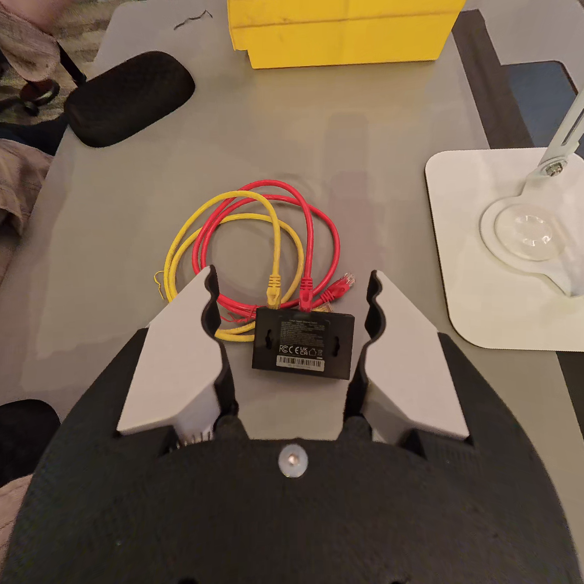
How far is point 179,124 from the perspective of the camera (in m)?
0.348

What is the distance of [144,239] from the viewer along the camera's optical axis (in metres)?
0.290

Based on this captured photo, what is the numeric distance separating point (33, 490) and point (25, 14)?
0.510 m

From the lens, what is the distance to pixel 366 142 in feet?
1.014

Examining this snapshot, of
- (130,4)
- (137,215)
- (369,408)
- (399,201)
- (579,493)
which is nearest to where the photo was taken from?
(369,408)

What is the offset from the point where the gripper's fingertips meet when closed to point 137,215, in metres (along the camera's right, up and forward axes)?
(-0.191, 0.079, 0.150)

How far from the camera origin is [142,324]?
0.839ft

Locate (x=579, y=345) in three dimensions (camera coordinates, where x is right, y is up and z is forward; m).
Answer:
(0.247, -0.046, 0.210)

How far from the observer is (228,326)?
0.249 m

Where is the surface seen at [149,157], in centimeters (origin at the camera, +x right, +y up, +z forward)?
(-19.3, 18.3, 33.3)

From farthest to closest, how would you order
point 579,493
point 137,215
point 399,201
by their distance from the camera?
point 137,215, point 399,201, point 579,493

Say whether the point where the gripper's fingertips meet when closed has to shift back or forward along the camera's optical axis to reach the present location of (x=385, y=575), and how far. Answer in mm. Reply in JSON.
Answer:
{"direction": "back", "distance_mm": 116}

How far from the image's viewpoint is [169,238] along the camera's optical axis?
28.7 cm

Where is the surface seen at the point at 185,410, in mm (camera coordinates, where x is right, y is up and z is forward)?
(-27, -30, 62)

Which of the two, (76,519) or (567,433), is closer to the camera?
(76,519)

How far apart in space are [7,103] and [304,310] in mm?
2571

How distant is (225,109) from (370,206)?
25.7cm

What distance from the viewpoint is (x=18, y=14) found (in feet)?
0.939

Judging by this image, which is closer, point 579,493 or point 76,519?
point 76,519

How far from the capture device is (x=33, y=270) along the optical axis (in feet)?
0.945

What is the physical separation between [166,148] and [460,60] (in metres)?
0.426

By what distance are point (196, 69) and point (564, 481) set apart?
639 millimetres

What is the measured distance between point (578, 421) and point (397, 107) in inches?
15.01

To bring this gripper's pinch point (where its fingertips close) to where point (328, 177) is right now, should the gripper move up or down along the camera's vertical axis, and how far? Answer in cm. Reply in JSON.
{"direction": "up", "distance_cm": 12.5}

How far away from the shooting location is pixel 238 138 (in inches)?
13.00

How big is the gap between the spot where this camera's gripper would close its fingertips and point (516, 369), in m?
0.219

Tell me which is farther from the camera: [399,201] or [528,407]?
[399,201]
